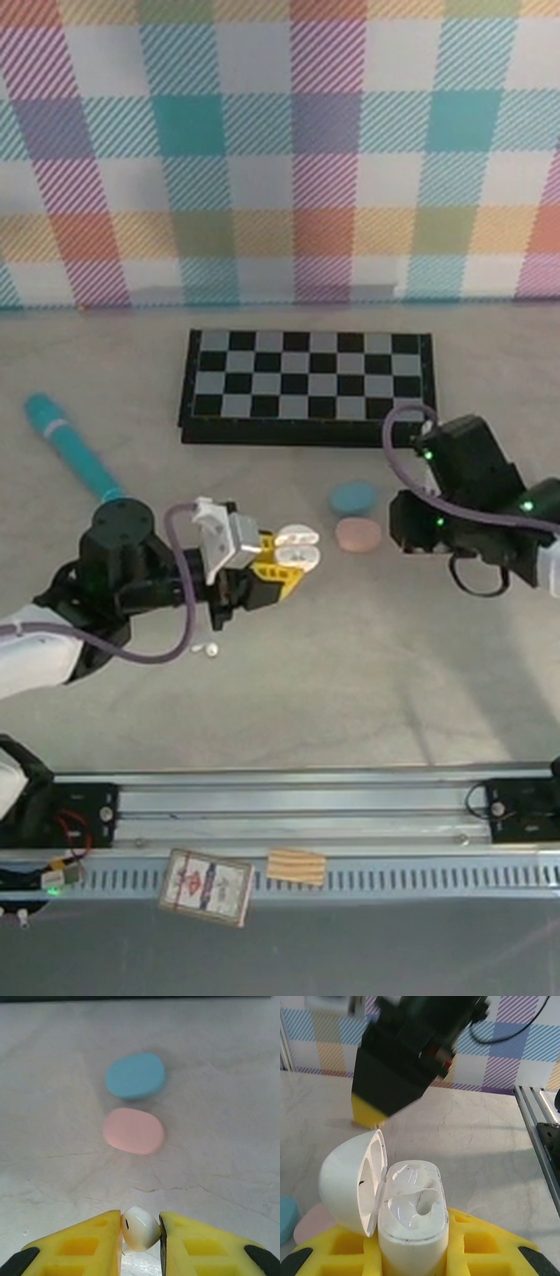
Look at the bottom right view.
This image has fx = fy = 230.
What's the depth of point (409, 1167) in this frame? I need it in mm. Point (409, 1167) sits about 89 mm away.
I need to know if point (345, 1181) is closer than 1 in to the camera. No
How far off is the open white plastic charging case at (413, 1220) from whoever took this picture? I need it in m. Somewhere near 0.062 m.
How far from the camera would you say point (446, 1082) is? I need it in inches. Close to 27.6 in.
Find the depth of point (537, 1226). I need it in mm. Maybe 294 mm.
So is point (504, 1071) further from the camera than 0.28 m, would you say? Yes
